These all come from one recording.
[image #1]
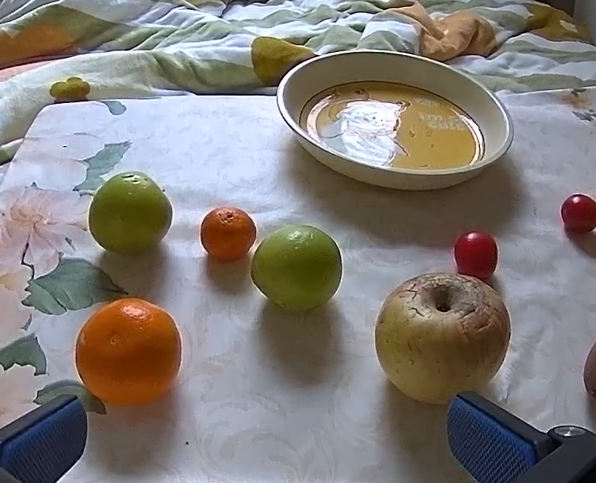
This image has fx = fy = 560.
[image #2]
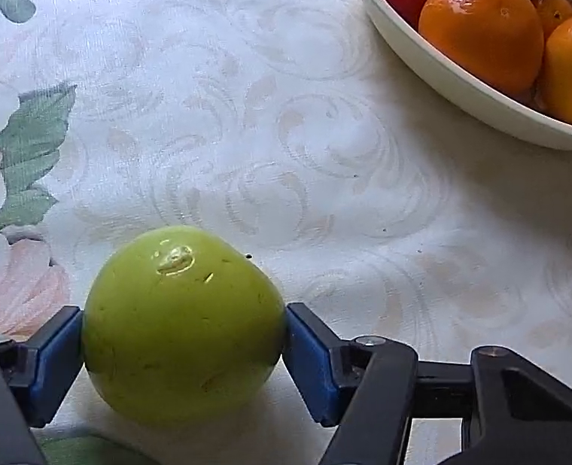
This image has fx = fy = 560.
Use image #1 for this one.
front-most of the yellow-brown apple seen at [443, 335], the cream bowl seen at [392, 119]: The yellow-brown apple
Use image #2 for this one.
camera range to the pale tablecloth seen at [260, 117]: 218 millimeters
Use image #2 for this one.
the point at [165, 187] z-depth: 195 millimeters
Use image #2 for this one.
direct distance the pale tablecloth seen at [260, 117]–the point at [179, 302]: 113 millimeters
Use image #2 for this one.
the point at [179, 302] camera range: 124 millimeters
